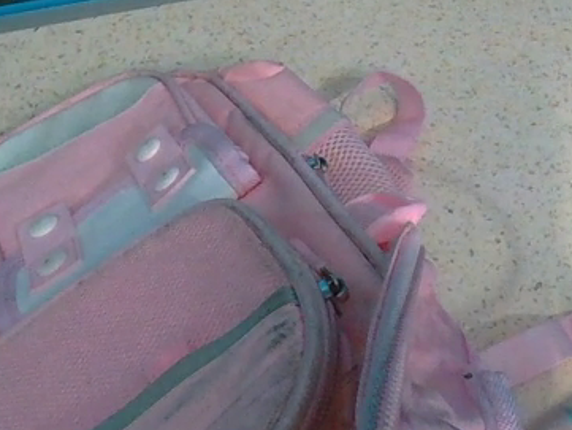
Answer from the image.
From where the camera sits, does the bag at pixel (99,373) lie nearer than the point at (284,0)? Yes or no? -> yes
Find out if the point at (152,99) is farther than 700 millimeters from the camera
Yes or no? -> no
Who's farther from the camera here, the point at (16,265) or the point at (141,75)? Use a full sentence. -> Between the point at (16,265) and the point at (141,75), the greater distance from the camera belongs to the point at (141,75).
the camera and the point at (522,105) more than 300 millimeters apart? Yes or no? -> yes
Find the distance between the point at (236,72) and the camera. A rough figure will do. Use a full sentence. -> The point at (236,72) has a depth from the camera of 393 millimeters.
